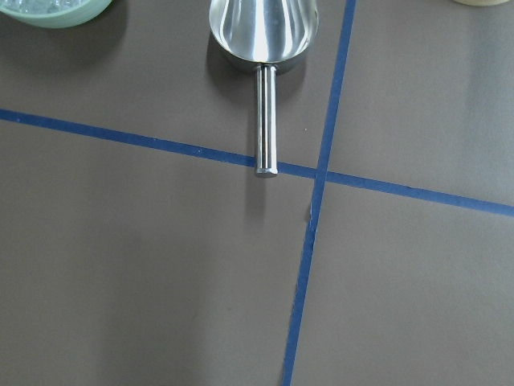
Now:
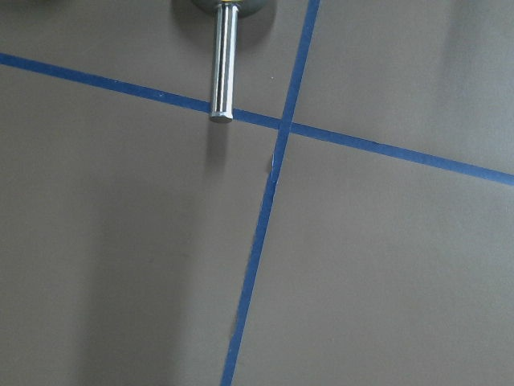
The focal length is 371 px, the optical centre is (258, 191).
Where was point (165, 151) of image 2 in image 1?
[205, 205]
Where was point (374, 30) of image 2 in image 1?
[400, 80]
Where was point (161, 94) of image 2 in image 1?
[199, 150]
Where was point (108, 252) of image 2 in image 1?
[151, 310]
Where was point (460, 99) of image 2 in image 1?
[487, 141]
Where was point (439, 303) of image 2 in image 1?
[484, 345]
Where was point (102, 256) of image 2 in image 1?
[145, 314]
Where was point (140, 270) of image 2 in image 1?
[183, 327]
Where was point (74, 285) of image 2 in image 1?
[117, 346]
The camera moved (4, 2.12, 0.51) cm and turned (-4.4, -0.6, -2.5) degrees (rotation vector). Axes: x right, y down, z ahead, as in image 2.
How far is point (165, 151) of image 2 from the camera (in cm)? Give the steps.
Match in image 1: (205, 205)
Lens distortion: small
Without the rotation = (205, 205) rotated by (4.4, 0.6, 2.5) degrees = (209, 174)
Shift in x = 209 - 165 = 44 px
Pixels from centre = 209 - 258 = -49 px
Depth = (focal length * move right - pixels from centre * move ahead) / shift = (371 * 4 - (-49) * 0.51) / 44 = (1484 - (-24.99)) / 44 = 1508.99 / 44 = 34.3 cm
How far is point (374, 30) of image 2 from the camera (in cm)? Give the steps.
Match in image 1: (400, 80)
Lens distortion: small
Without the rotation = (400, 80) rotated by (4.4, 0.6, 2.5) degrees = (414, 54)
Shift in x = 414 - 374 = 40 px
Pixels from centre = 414 - 258 = 156 px
Depth = (focal length * move right - pixels from centre * move ahead) / shift = (371 * 4 - 156 * 0.51) / 40 = (1484 - 79.56) / 40 = 1404.44 / 40 = 35.1 cm
